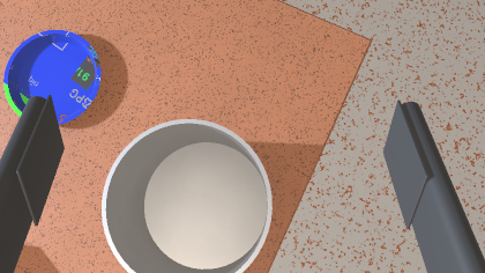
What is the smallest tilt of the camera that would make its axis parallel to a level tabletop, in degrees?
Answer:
82°
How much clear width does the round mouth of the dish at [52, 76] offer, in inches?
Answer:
3.7 inches
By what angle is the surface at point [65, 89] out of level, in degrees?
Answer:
0°
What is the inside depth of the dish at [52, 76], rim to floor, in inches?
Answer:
0.5 inches
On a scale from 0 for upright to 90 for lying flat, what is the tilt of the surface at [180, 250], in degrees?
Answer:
90°
